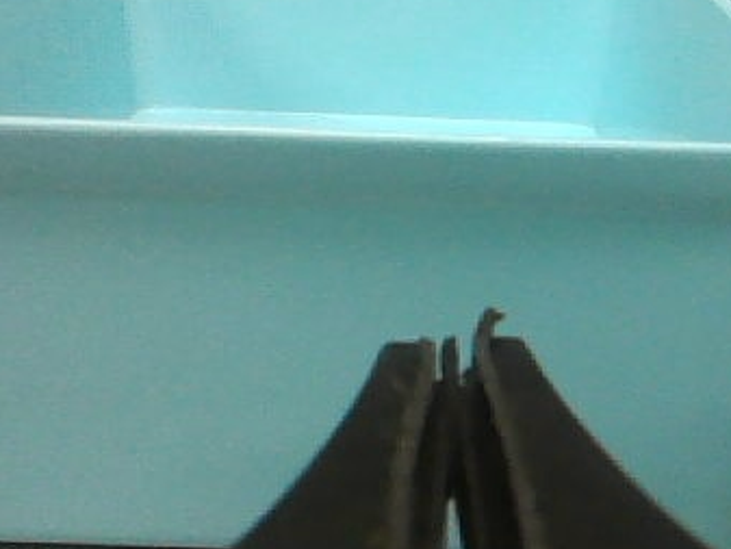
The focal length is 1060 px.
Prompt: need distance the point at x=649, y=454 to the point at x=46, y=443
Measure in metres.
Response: 0.121 m

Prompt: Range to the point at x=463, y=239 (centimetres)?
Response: 19.2 cm

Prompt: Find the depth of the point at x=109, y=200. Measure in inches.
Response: 7.6 in

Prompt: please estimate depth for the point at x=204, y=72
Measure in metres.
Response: 0.493 m

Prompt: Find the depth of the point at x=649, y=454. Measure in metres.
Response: 0.216 m

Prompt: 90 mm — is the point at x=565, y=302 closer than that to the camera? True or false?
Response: False

